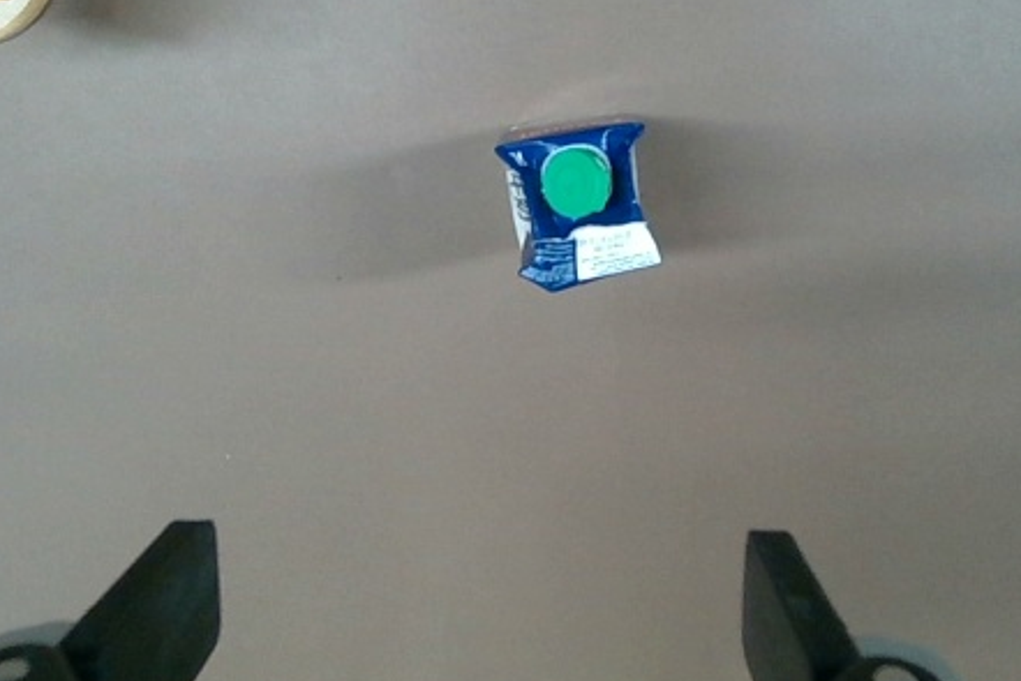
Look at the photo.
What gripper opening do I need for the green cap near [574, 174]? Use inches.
~1.2 in.
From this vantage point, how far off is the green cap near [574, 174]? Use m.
~0.403 m.
